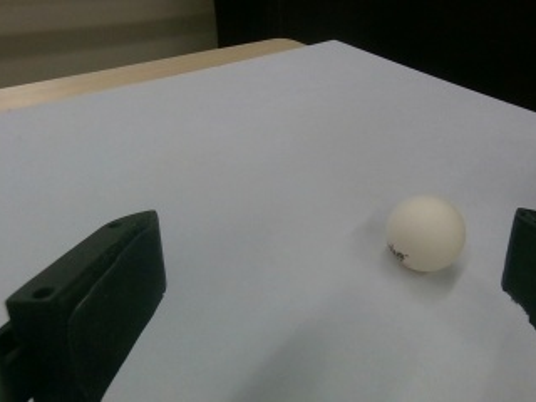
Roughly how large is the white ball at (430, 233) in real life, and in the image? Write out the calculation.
Real size ≈ 3.7 cm
Edges: (387, 233), (464, 233)
Apparent size = 464 − 387 = 77 px
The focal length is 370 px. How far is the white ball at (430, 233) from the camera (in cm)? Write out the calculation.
Distance from the camera = focal length × real size ÷ apparent size = 370 × 3.7 ÷ 77 = 17.8 cm
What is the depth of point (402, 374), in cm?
15.3
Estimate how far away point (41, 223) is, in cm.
19.8
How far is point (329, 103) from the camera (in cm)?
35.4
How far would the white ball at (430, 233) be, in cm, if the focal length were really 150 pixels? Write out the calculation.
Distance from the camera = focal length × real size ÷ apparent size = 150 × 3.7 ÷ 77 = 7.2 cm
